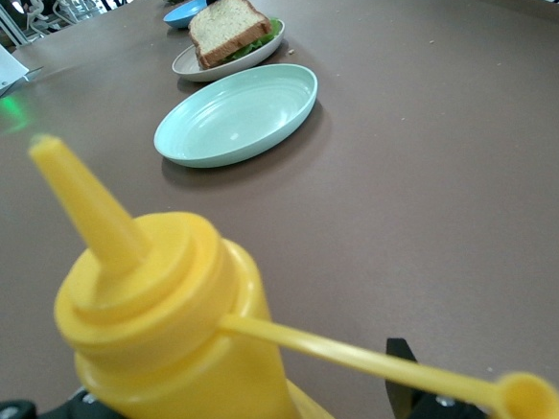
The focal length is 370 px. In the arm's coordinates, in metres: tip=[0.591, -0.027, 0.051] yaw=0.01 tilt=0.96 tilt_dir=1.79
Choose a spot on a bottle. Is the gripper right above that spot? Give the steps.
Bottle: at (163, 325)
Where the gripper would land: (318, 392)
Error right in the picture ≈ 0.007 m, ignoring height (the point only appears left of the landing spot because of the viewpoint)
Error up in the picture ≈ -0.039 m, ignoring height (the point only appears above the landing spot because of the viewpoint)
Picture right, in the arm's axes = (cos(yaw), sin(yaw)) = (cos(0.01), sin(0.01)) = (1.000, 0.010)
Picture up, in the arm's axes = (-sin(yaw), cos(yaw)) = (-0.010, 1.000)
Move = error right × picture right + error up × picture up = 0.007 × (1.000, 0.010) + (-0.039) × (-0.010, 1.000) = (0.007, -0.039) m
Target = tip + move = (0.591, -0.027) + (0.007, -0.039) = (0.598, -0.066) m
Length of the move = √(0.007² + (-0.039)²) = 0.040 m
Lined up (within 0.02 m)? 0.040 ≥ 0.02, so no
